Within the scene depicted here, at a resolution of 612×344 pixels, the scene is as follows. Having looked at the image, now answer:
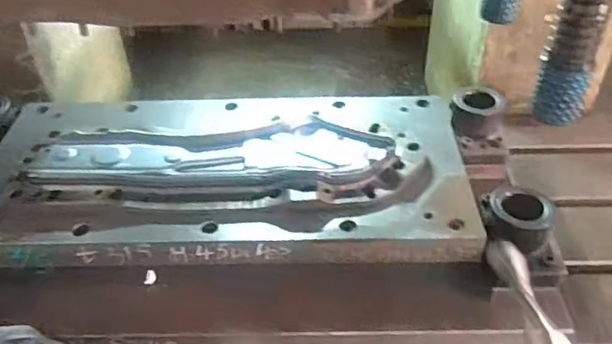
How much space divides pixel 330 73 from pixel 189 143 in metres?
1.122

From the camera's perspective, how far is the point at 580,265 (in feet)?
2.929

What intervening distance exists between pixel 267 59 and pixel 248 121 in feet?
3.497

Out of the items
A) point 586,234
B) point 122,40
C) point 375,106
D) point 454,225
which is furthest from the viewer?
point 122,40

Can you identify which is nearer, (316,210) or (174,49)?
(316,210)

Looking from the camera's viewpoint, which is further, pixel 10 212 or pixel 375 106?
pixel 375 106

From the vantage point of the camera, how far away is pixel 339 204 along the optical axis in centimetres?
67.3

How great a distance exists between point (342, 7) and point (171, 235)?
1.041 ft

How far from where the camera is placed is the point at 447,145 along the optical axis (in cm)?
75.2

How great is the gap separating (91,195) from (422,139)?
426 millimetres

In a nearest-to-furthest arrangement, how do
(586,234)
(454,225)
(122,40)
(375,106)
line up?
(454,225), (375,106), (586,234), (122,40)

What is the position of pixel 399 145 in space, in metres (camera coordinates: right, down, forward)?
(0.121, -0.034, 0.739)

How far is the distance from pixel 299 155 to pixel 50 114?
39.4 cm

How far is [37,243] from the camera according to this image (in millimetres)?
658

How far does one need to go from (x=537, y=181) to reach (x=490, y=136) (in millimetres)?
234

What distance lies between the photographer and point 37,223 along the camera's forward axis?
0.670m

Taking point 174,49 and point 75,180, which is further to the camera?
point 174,49

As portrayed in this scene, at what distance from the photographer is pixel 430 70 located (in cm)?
165.2

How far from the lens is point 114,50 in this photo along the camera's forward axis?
5.237 ft

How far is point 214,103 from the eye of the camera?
862 mm

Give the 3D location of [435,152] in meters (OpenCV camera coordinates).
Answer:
(0.168, -0.025, 0.737)

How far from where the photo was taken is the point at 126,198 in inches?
26.85

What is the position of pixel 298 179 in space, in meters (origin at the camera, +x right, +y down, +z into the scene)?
(-0.010, 0.010, 0.699)
